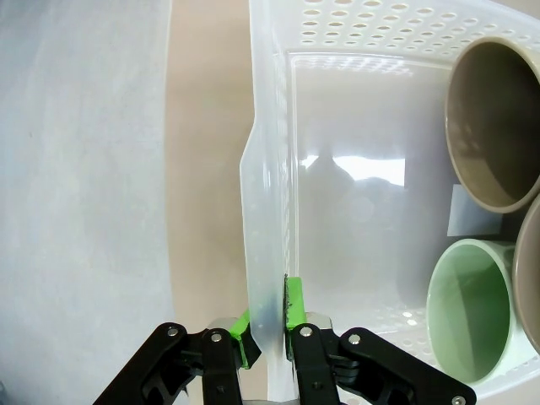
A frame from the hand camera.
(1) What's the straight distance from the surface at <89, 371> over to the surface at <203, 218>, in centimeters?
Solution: 93.3 cm.
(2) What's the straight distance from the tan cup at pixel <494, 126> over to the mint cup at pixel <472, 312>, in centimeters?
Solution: 12.2 cm.
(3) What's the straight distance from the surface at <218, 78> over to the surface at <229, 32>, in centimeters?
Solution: 3.3 cm.
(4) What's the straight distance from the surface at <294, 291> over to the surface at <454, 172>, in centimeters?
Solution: 13.9 cm.
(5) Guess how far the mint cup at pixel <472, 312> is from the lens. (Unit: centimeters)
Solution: 16.7 cm.
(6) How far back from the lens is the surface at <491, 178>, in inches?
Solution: 5.7 in.
